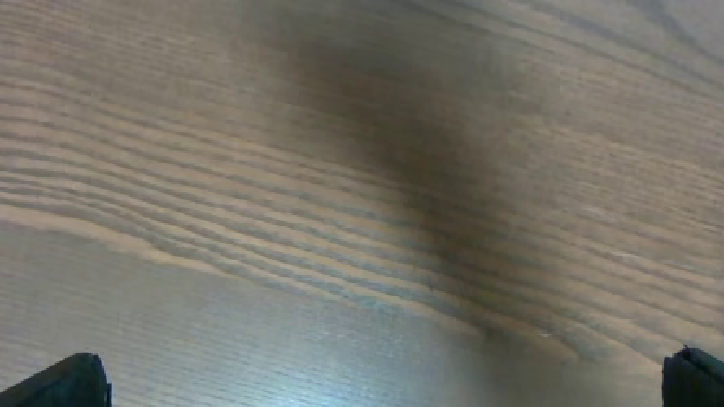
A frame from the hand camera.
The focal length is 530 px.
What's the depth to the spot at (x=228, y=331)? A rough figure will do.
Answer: 312 mm.
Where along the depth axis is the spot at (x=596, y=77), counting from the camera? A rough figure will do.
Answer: 343 mm.
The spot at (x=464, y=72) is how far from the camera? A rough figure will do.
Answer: 340 mm.
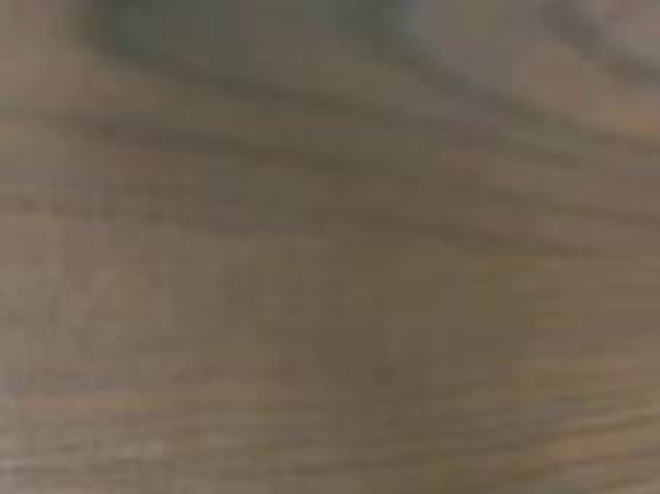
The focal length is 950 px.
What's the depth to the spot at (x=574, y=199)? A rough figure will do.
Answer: 368 mm.
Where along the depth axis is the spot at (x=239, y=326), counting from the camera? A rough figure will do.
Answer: 315 mm.
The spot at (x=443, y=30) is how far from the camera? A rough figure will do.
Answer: 359 mm.
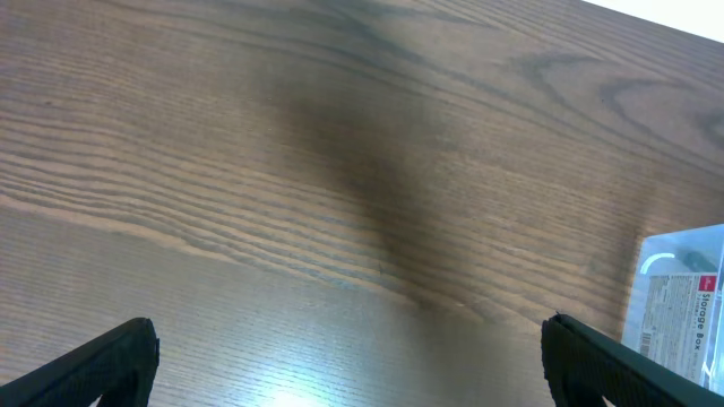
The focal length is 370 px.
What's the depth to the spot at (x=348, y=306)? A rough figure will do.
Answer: 311 mm.
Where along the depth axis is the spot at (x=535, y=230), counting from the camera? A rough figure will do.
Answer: 343 mm.
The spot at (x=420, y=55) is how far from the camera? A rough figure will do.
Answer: 361 mm.
